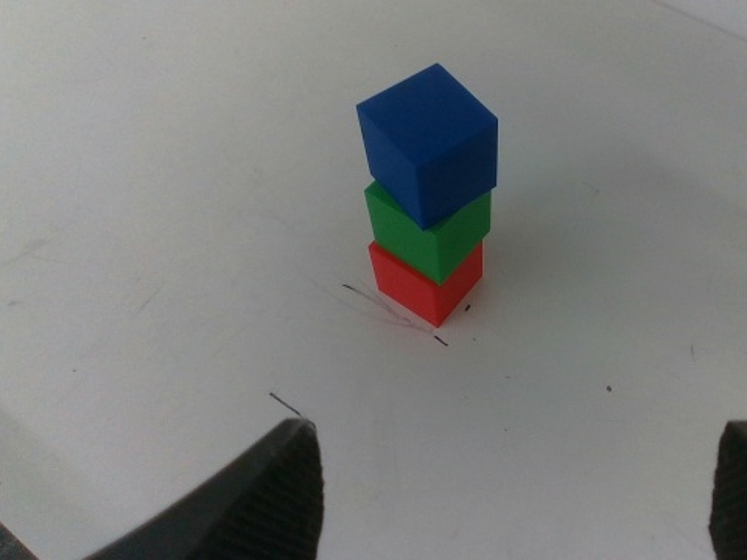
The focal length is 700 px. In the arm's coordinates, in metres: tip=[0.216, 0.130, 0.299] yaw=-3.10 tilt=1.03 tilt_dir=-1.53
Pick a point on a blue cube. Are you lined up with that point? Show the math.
Blue cube: pixel (430, 140)
Where the gripper would land if lowered straight down: below the image
Error right in the image ~ -0.032 m
Error up in the image ~ 0.208 m
Image right, in the arm's axes = (cos(yaw), sin(yaw)) = (cos(-3.10), sin(-3.10)) = (-0.999, -0.042)
Image up, in the arm's axes = (-sin(yaw), cos(yaw)) = (0.042, -0.999)
Move = error right * image right + error up * image up = -0.032 * (-0.999, -0.042) + 0.208 * (0.042, -0.999) = (0.041, -0.206) m
Target = tip + move = (0.216, 0.130) + (0.041, -0.206) = (0.257, -0.076) m
Length of the move = sqrt(0.041**2 + (-0.206)**2) = 0.210 m
Lined up (within 0.02 m)? 0.210 >= 0.02, so no
